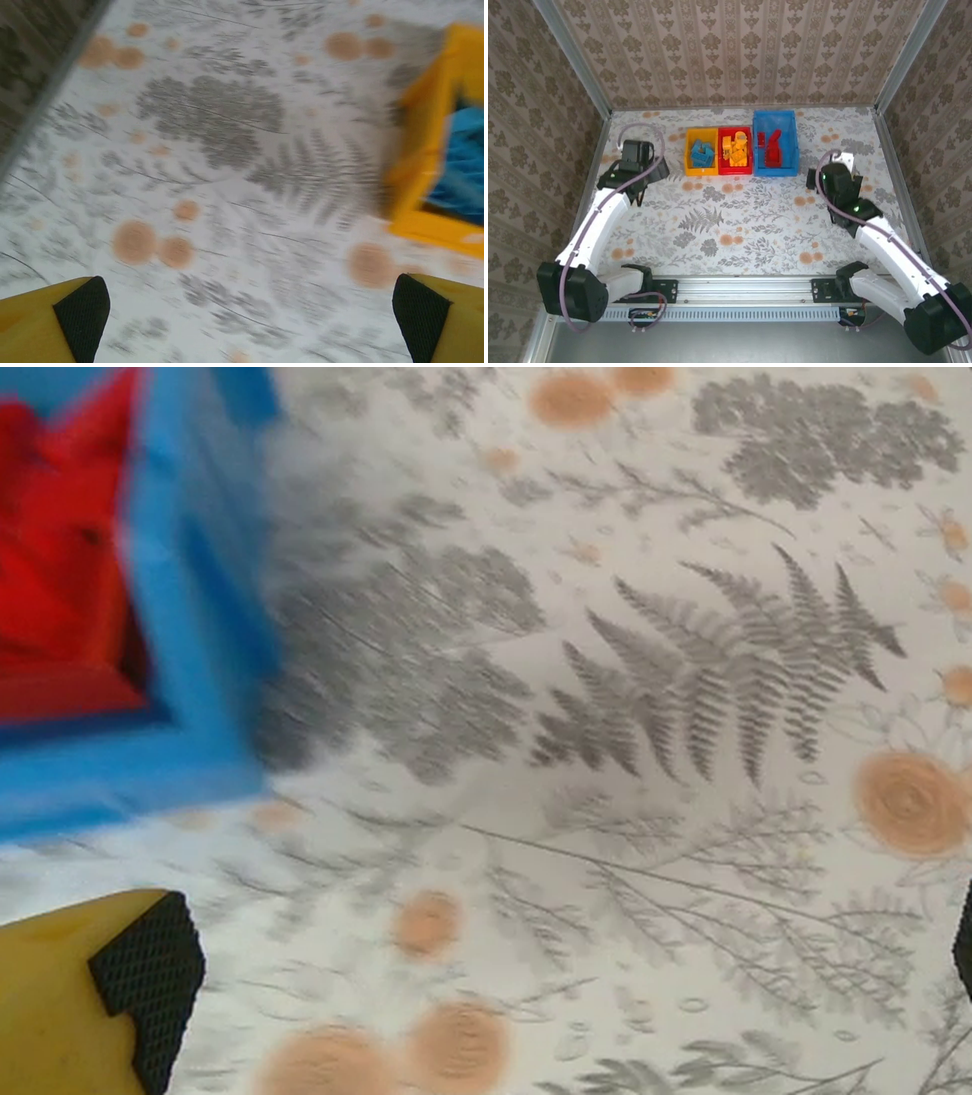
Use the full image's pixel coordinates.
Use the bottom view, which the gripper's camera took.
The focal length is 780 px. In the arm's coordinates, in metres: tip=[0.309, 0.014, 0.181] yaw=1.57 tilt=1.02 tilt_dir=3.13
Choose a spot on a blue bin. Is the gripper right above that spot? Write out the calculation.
Blue bin: pixel (62, 503)
Going straight down, the gripper lands at: (565, 1054)
Error right in the picture ≈ -0.192 m
Error up in the picture ≈ 0.185 m
Picture right, in the arm's axes = (cos(yaw), sin(yaw)) = (cos(1.57), sin(1.57)) = (0.001, 1.000)
Picture up, in the arm's axes = (-sin(yaw), cos(yaw)) = (-1.000, 0.001)
Move = error right × picture right + error up × picture up = -0.192 × (0.001, 1.000) + 0.185 × (-1.000, 0.001) = (-0.185, -0.192) m
Target = tip + move = (0.309, 0.014) + (-0.185, -0.192) = (0.124, -0.178) m
Length of the move = √((-0.185)² + (-0.192)²) = 0.267 m
Lined up (within 0.02 m)? 0.267 ≥ 0.02, so no
